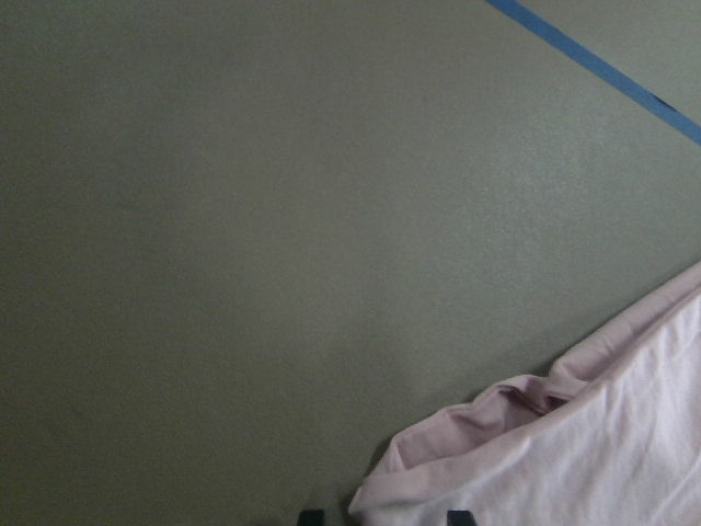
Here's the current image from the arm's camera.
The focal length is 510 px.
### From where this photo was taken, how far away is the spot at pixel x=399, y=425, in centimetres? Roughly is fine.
Maybe 18 cm.

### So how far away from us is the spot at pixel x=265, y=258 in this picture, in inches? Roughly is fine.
The camera is 7 in from the spot at pixel x=265, y=258.

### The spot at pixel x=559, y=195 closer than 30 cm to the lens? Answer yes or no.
yes

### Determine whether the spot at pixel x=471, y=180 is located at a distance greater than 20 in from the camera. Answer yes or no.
no

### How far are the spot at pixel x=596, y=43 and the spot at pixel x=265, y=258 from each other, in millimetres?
Best guess: 190 mm.

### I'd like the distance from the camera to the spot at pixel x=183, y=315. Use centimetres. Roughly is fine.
It's about 17 cm away.

